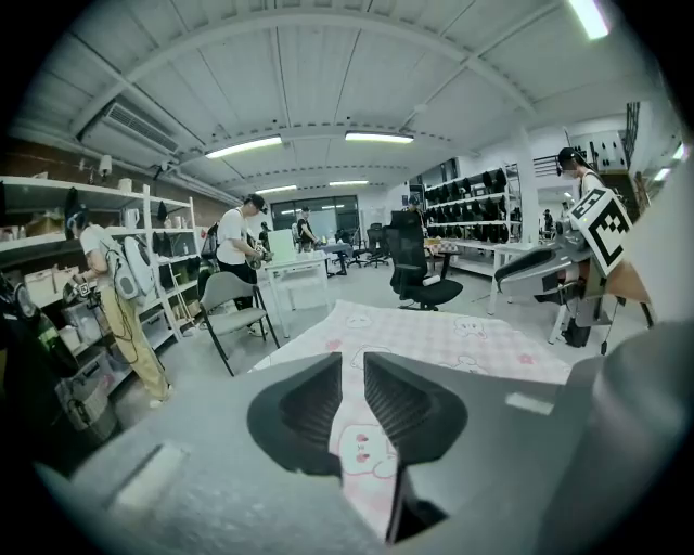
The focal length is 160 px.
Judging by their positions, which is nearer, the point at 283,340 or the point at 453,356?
the point at 453,356

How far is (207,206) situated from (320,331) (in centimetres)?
468.6

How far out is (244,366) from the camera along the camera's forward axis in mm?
1167

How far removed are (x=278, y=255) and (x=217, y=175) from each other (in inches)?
133.80

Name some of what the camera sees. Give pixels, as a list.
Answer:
- grey folding chair (234, 298)

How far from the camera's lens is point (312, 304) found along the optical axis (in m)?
2.372

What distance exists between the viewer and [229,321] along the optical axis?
3.540 ft

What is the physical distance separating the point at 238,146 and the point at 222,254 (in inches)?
67.40

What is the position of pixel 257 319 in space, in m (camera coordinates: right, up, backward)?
(-0.706, -0.358, -1.137)

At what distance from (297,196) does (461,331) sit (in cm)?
573.1

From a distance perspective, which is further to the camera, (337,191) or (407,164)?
(337,191)

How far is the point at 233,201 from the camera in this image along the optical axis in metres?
4.037

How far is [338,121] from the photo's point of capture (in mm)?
2118

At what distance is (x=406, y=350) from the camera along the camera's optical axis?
1.063 ft

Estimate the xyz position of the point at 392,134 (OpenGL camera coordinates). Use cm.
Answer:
(68.1, 221.3, -211.7)

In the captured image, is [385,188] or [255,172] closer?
[255,172]

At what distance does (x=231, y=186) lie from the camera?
357.7cm

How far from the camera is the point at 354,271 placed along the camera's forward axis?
13.486 feet
